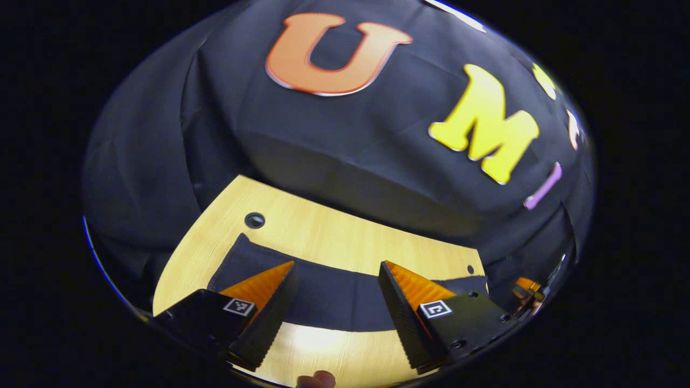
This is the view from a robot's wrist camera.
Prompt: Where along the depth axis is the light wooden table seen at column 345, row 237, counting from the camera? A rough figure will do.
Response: 0.48 m

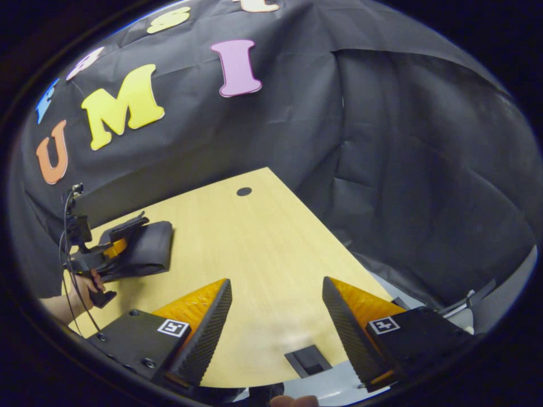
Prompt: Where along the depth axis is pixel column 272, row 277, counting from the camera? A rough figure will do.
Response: 0.35 m

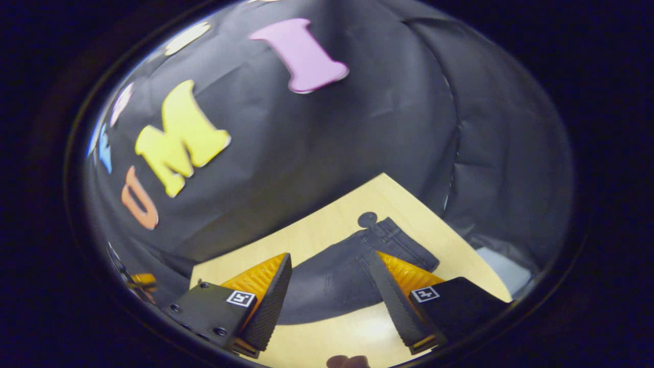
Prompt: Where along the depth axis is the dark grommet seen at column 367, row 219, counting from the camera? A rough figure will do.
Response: 0.42 m

